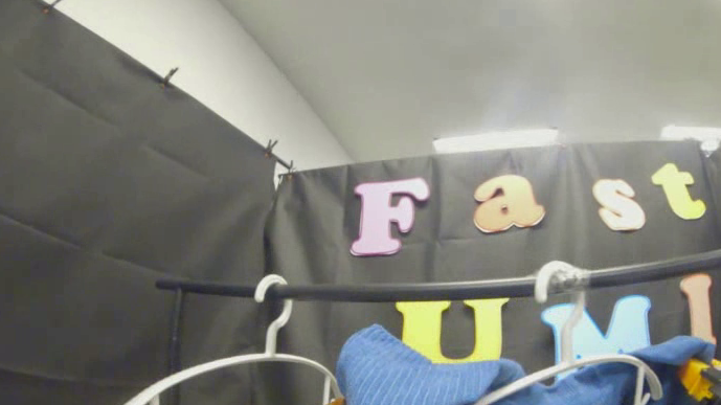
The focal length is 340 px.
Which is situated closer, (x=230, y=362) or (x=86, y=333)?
(x=230, y=362)

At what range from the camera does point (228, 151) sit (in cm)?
129.6

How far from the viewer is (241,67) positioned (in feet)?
6.008

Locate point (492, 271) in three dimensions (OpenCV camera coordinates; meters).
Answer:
(0.409, 0.236, 0.956)

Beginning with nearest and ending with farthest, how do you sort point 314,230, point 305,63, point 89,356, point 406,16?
point 89,356, point 314,230, point 406,16, point 305,63

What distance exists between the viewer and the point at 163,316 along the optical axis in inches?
32.49

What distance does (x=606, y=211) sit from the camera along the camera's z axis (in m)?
0.897

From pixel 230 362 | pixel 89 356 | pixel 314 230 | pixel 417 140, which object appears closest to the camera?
pixel 230 362

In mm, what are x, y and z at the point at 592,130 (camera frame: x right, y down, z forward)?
(2060, -762, 2392)

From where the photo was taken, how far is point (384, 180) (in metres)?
1.330

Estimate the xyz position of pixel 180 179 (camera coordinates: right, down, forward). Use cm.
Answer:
(-62.2, -9.9, 104.1)

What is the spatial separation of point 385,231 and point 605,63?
2.202 m

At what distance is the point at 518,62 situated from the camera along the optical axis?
2.034 m

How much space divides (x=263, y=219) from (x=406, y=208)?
0.597 metres

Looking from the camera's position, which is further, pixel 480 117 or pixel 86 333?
pixel 480 117

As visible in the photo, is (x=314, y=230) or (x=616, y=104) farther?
(x=616, y=104)

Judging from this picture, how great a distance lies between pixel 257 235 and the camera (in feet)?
4.253

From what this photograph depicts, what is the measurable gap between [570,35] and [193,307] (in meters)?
2.696

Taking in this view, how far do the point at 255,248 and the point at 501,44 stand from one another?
83.81 inches

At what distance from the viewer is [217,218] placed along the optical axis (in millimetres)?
1143

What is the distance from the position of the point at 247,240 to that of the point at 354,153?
2.355m

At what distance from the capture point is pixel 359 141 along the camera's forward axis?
127.70 inches

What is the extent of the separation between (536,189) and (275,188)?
1095mm
